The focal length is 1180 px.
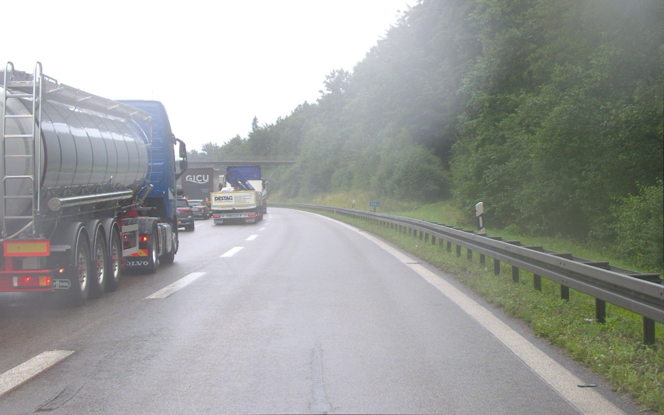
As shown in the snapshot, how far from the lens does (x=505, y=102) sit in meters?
50.5

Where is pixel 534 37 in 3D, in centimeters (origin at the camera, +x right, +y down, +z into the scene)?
(856, -690, 4959)

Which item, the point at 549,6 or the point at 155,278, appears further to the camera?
the point at 549,6

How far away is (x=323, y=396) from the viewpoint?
8.83 meters

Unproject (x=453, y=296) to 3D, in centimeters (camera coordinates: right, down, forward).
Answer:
(181, 136, 1738)

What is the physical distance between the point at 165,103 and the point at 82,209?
28.7ft

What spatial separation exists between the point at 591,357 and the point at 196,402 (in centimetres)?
368

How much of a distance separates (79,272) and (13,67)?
2664mm

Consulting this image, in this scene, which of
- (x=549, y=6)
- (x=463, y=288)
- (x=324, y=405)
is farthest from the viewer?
(x=549, y=6)

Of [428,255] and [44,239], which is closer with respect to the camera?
[44,239]

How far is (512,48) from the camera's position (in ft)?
162

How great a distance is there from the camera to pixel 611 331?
12.0 meters

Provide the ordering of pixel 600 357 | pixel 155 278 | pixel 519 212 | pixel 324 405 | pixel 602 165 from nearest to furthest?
pixel 324 405 < pixel 600 357 < pixel 155 278 < pixel 602 165 < pixel 519 212

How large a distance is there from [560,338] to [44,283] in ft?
26.3

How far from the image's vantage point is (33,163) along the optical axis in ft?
48.4

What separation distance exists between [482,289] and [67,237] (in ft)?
22.3

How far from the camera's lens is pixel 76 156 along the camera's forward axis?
54.1 ft

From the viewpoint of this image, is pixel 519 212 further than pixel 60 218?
Yes

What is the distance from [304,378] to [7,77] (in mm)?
7958

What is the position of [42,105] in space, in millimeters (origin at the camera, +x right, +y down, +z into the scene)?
(-3569, -1207, 14708)

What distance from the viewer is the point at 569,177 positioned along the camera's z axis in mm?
40145

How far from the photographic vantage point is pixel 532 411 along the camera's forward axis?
8.26 metres

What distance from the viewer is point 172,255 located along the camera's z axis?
2271 centimetres
